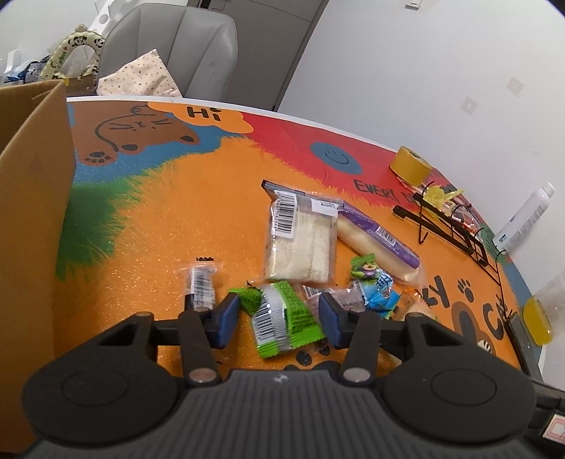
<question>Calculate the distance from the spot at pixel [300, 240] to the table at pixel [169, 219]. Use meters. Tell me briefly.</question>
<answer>Looks like 0.106 meters.</answer>
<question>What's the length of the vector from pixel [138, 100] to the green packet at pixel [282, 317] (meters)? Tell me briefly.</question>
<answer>~0.381 meters</answer>
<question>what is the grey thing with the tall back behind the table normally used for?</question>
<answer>sitting on</answer>
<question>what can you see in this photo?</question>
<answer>a colourful painted table with several small packets on it, a brown box, a grey chair, a pair of glasses, a clear bottle and black gripper parts.</answer>
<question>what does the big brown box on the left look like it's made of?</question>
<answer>cardboard</answer>
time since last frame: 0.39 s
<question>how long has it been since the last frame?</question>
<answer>it's been 0.39 s since the last frame.</answer>
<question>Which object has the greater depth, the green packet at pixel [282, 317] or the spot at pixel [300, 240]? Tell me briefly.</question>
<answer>I'd go with the spot at pixel [300, 240].</answer>
